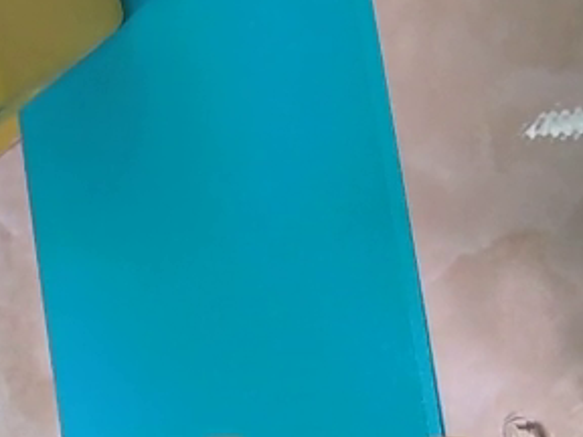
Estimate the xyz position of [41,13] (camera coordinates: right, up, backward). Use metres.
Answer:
(-0.036, 0.030, -0.114)

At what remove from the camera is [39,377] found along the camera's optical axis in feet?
0.836

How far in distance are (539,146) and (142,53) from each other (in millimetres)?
65

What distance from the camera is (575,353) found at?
0.347 feet

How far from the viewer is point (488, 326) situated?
0.117m

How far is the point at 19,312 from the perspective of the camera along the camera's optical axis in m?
0.258

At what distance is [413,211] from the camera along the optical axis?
12.4 centimetres

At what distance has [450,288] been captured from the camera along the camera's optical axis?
121 mm

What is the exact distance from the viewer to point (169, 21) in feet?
0.412

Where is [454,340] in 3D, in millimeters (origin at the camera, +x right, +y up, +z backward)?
(25, -19, -122)

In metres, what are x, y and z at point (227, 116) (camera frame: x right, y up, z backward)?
(-0.010, 0.016, -0.122)

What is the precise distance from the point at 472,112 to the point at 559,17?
19 mm

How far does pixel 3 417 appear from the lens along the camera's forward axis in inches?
11.35

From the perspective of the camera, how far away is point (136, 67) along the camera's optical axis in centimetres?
13.0

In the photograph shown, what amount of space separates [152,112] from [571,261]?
6.9 cm
